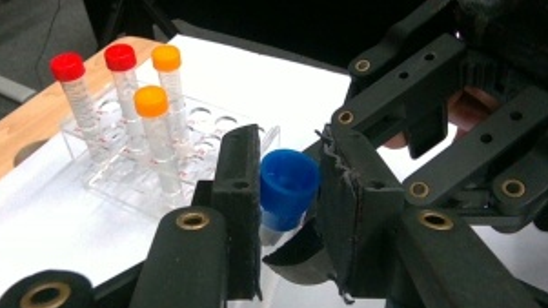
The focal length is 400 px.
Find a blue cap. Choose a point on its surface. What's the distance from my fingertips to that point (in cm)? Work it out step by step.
Where the fingertips would meet: pixel (286, 172), depth: about 11.4 cm
Blue cap: pixel (288, 168), depth: about 10.9 cm
Forward = object depth - fingertip depth = 10.9 - 11.4 = -0.5 cm
Right of the fingertips: about 0.0 cm
Down from the fingertips: about -0.1 cm
Total distance = sqrt(forward^2 + right^2 + down^2) = sqrt((-0.5)^2 + 0.0^2 + (-0.1)^2) = 0.5 cm
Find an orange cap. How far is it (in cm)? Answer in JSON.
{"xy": [150, 95], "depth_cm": 25.0}
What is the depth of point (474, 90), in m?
0.15
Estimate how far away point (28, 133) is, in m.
0.44
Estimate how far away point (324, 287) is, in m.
0.28
